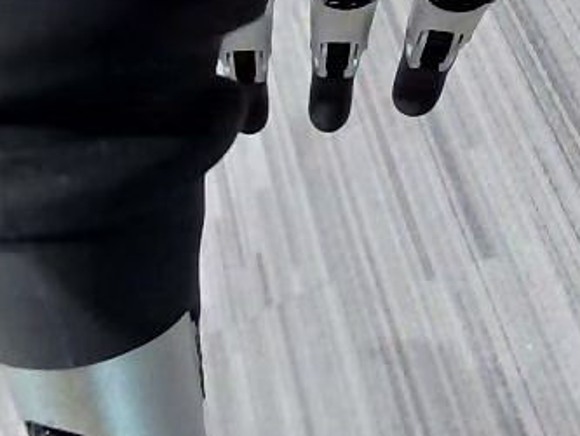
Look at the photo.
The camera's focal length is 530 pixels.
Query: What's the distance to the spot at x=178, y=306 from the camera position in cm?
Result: 6.5 centimetres
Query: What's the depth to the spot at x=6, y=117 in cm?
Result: 4.8 centimetres
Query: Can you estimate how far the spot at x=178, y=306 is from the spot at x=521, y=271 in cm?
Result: 60.0 centimetres
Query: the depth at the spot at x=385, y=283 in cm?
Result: 68.3 centimetres
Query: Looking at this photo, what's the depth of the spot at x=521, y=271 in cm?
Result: 60.0 centimetres
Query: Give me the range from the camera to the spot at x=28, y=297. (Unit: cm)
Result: 5.6 centimetres
